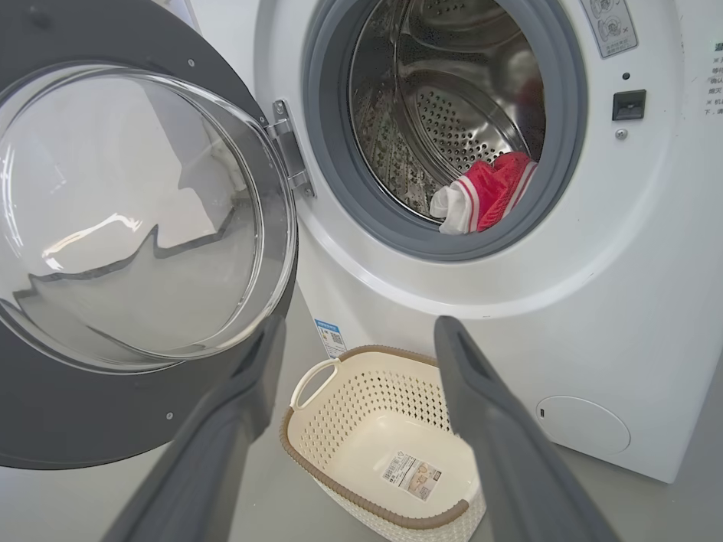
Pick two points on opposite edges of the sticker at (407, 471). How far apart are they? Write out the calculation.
True size ≈ 7.0 cm
Edges: (390, 462), (434, 486)
Apparent size = √((434 - 390)² + (486 - 462)²) = 50 px
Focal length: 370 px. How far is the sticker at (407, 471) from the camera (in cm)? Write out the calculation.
Distance from the camera = focal length · true size / apparent size = 370 · 7.0 / 50 = 51.8 cm
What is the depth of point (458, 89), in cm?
59.6
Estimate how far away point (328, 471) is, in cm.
56.7
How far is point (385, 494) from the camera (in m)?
0.514
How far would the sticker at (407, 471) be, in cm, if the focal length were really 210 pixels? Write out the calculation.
Distance from the camera = focal length · true size / apparent size = 210 · 7.0 / 50 = 29.4 cm
